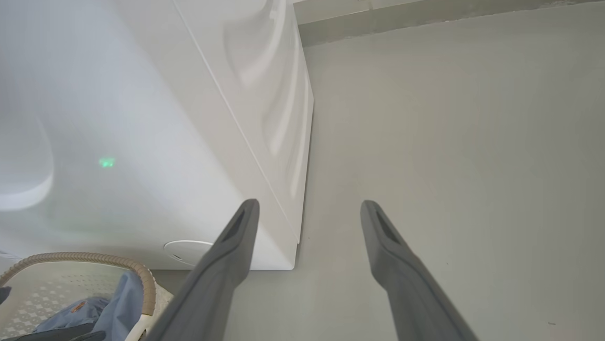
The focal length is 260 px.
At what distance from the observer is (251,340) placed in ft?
1.117

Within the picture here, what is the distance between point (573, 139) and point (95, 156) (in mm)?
677

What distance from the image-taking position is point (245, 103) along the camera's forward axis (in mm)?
257

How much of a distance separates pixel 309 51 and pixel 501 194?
2.450 feet

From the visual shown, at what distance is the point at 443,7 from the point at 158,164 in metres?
0.933

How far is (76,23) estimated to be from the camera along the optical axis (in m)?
0.125

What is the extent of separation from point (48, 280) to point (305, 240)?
15.60 inches

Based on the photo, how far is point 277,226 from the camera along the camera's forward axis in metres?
0.319

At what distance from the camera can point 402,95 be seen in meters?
0.628

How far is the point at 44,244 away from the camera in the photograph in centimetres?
35.8

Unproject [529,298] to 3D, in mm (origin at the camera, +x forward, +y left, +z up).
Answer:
(294, -280, -157)

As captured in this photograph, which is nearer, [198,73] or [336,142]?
[198,73]

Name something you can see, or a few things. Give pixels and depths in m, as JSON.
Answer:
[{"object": "basket", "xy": [139, 278], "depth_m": 0.287}]

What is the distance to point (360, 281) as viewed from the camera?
35.9 centimetres

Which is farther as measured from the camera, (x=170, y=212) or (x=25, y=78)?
(x=170, y=212)

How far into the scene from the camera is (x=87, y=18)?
4.82 inches

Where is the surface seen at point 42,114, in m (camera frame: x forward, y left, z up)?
(0.169, 0.175, 0.038)

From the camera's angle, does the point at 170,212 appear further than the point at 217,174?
Yes
